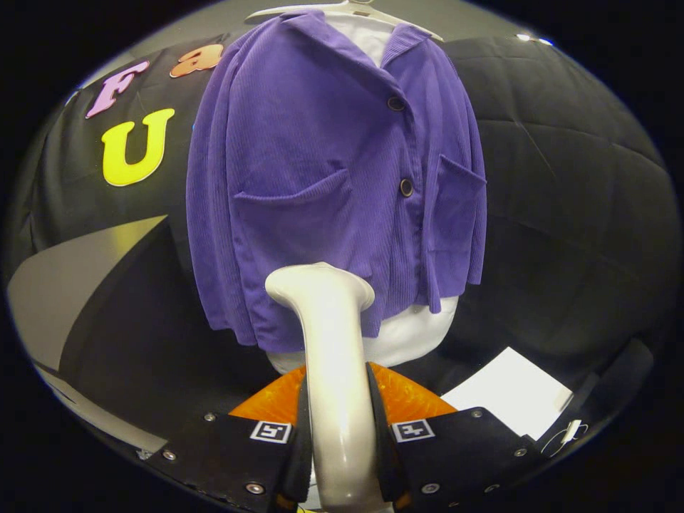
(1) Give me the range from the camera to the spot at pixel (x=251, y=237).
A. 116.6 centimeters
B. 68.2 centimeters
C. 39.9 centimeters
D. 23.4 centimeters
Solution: D.
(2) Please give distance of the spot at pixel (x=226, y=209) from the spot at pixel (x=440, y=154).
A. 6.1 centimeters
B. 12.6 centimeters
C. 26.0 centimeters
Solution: C.
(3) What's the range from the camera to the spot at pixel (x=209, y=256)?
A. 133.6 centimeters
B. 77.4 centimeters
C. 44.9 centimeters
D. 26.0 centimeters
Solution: D.
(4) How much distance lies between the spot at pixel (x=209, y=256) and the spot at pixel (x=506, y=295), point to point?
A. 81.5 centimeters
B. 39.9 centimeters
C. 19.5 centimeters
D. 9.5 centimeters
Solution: A.
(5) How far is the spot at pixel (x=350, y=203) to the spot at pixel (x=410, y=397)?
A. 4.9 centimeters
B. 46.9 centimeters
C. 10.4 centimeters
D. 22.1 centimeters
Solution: D.
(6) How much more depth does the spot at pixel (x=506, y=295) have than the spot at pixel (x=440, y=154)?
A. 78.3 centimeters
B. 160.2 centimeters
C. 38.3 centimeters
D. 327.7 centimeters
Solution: C.
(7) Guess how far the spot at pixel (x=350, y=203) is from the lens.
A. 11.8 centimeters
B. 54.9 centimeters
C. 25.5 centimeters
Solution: C.
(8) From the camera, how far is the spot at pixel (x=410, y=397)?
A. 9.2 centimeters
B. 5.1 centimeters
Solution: A.
